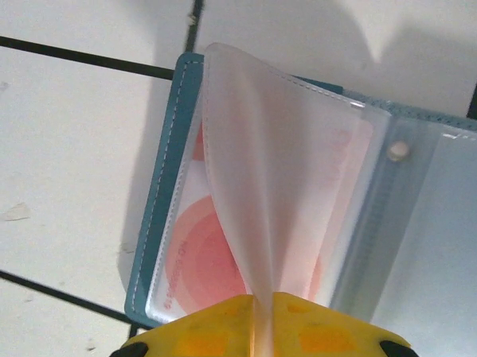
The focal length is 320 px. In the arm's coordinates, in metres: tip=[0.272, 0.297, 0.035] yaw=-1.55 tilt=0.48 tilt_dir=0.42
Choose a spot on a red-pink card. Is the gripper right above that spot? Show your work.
Red-pink card: at (203, 266)
Spot straight below the gripper: (266, 300)
Gap right in the picture ≈ -0.023 m
Gap up in the picture ≈ 0.008 m
Picture right, in the arm's axes = (cos(yaw), sin(yaw)) = (cos(-1.55), sin(-1.55)) = (0.021, -1.000)
Picture up, in the arm's axes = (-sin(yaw), cos(yaw)) = (1.000, 0.021)
Move = gap right × picture right + gap up × picture up = -0.023 × (0.021, -1.000) + 0.008 × (1.000, 0.021) = (0.008, 0.023) m
New position = tip + move = (0.272, 0.297) + (0.008, 0.023) = (0.280, 0.320) m
Length of the move = √(0.008² + 0.023²) = 0.024 m
Lined up (within 0.02 m)? 0.024 ≥ 0.02, so no
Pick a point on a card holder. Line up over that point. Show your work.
Card holder: at (159, 215)
Spot straight below the gripper: (266, 300)
Gap right in the picture ≈ -0.040 m
Gap up in the picture ≈ 0.027 m
Picture right, in the arm's axes = (cos(yaw), sin(yaw)) = (cos(-1.55), sin(-1.55)) = (0.021, -1.000)
Picture up, in the arm's axes = (-sin(yaw), cos(yaw)) = (1.000, 0.021)
Move = gap right × picture right + gap up × picture up = -0.040 × (0.021, -1.000) + 0.027 × (1.000, 0.021) = (0.026, 0.041) m
New position = tip + move = (0.272, 0.297) + (0.026, 0.041) = (0.298, 0.338) m
Length of the move = √(0.026² + 0.041²) = 0.049 m
Lined up already (within 0.02 m)? 0.049 ≥ 0.02, so no
